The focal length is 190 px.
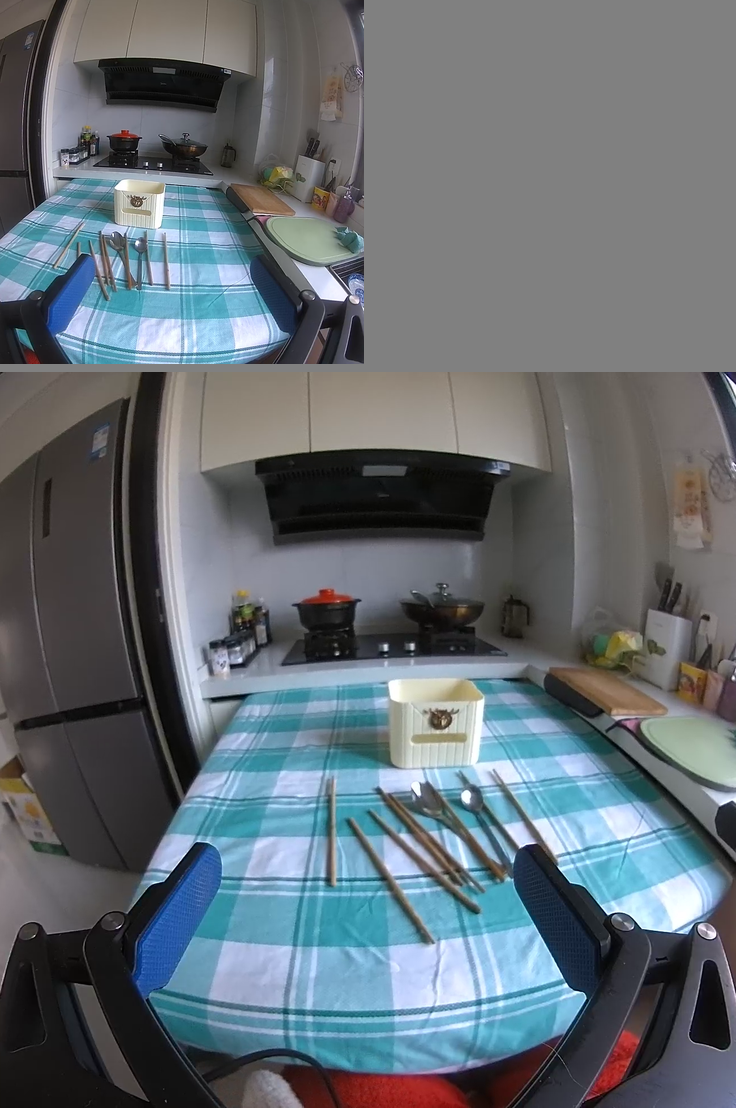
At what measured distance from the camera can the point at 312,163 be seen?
84.8 centimetres

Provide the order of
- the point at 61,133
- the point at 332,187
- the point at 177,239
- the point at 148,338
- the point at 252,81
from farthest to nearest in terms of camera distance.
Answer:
the point at 252,81, the point at 61,133, the point at 332,187, the point at 177,239, the point at 148,338

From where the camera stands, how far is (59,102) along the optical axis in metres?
0.916

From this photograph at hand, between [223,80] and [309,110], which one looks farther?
[223,80]

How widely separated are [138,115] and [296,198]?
1.331 metres

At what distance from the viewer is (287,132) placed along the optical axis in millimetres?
1069

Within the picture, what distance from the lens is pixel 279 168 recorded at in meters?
0.961

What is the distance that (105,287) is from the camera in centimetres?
33.3

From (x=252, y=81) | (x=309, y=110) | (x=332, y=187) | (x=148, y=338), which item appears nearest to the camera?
(x=148, y=338)

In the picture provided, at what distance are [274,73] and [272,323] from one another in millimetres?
1330

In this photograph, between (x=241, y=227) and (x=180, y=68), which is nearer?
(x=241, y=227)

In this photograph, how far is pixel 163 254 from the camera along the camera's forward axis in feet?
1.604

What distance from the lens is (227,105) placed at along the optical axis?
1.529 meters

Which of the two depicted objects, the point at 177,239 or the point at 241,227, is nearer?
the point at 177,239

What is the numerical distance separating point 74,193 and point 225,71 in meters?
1.195

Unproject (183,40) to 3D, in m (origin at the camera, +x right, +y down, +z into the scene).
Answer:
(0.023, -0.955, 1.004)

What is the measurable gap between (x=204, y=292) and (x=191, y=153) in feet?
3.206

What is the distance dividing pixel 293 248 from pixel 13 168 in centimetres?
151.8

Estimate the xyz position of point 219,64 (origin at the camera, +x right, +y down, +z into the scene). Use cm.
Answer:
(25.9, -79.9, 107.7)

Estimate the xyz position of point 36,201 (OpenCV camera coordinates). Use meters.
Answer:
(-0.939, 0.102, 0.942)

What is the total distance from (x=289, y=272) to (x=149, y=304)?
0.365 metres

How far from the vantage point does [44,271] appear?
327mm

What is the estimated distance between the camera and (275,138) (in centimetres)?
113.0
